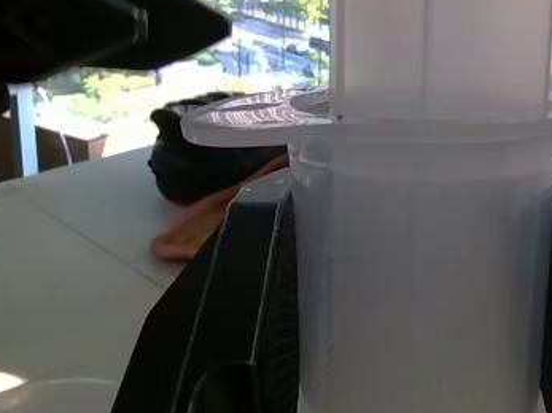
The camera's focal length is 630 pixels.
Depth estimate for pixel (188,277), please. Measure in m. 0.074m
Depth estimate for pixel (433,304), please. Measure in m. 0.080m
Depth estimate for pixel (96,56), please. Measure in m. 0.137m
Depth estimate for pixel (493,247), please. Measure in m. 0.078m
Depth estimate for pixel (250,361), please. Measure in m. 0.062m
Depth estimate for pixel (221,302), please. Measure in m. 0.069m
